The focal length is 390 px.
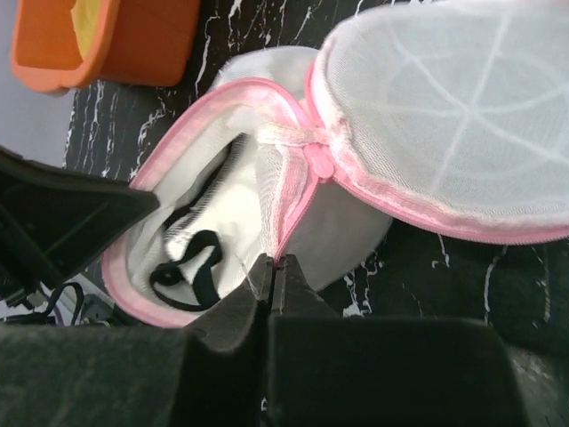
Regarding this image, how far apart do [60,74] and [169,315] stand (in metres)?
0.29

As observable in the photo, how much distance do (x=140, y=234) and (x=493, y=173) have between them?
20.8 centimetres

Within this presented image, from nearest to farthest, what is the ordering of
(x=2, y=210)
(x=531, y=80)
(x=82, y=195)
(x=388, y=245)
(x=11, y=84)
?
(x=531, y=80)
(x=2, y=210)
(x=82, y=195)
(x=388, y=245)
(x=11, y=84)

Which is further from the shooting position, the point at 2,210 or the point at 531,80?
the point at 2,210

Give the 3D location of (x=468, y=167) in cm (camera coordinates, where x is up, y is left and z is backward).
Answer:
(1.9, -7.7, -15.8)

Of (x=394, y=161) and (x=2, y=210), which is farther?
(x=2, y=210)

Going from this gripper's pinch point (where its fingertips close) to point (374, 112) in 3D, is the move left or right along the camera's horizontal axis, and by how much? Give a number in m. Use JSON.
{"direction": "right", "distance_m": 0.042}

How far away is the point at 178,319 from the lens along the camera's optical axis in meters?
0.21

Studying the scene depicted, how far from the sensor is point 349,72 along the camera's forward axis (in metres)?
0.17

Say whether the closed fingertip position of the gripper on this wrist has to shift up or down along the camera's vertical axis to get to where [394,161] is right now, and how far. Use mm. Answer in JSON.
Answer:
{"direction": "up", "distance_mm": 40}

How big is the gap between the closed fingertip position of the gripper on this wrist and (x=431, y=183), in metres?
0.07

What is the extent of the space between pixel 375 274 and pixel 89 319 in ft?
1.40

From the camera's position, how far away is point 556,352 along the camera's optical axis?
0.18 m

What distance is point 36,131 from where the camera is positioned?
625 millimetres

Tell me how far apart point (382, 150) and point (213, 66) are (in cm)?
28.9

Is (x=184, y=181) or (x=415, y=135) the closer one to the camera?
(x=415, y=135)

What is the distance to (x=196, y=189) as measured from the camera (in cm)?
25.4

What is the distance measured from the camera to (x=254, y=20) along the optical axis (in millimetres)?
357

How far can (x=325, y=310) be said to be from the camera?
89mm

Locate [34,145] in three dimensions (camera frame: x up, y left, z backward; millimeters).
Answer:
(109, 401, -626)

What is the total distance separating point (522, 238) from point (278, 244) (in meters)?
0.09

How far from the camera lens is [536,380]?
0.619 ft

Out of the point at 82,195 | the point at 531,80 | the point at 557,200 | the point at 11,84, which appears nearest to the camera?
the point at 557,200

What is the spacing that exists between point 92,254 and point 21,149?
1.621 feet

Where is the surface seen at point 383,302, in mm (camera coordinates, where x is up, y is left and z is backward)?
(-58, -65, -249)

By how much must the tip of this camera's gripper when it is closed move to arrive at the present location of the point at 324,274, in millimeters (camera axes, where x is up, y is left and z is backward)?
(-16, -26, -71)

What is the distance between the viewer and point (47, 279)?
0.22 metres
